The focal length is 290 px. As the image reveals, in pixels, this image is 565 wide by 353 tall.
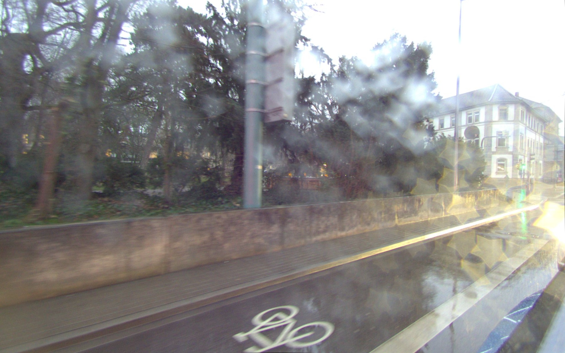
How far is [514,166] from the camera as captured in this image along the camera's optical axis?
43.0m

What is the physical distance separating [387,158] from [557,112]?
7617 cm

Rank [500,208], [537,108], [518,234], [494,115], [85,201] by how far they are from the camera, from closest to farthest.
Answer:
[518,234] → [85,201] → [500,208] → [494,115] → [537,108]

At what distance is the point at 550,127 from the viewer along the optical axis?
60.3 meters

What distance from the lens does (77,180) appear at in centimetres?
1139

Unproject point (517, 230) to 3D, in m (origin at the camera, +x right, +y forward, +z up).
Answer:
(6.73, 8.24, -1.55)

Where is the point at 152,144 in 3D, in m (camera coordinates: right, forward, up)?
(-14.93, 34.48, 3.22)

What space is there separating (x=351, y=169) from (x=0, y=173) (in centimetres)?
1249

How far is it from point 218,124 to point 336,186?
5.44 m

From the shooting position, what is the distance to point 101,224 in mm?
5388

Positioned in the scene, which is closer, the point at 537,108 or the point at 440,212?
the point at 440,212

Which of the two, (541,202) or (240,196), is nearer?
(240,196)

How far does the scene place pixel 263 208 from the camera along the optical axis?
24.3ft

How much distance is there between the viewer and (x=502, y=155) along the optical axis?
43.6 metres

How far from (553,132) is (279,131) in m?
77.5

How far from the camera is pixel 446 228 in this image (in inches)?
314

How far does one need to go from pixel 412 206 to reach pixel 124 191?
11.9m

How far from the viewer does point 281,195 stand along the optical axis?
500 inches

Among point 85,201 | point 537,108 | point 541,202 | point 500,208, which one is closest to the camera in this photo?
point 85,201

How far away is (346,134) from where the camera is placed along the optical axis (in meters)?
10.6

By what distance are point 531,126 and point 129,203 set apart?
60372 mm

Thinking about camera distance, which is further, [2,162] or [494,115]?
[494,115]

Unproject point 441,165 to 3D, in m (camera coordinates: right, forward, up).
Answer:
(8.39, 15.02, 0.37)
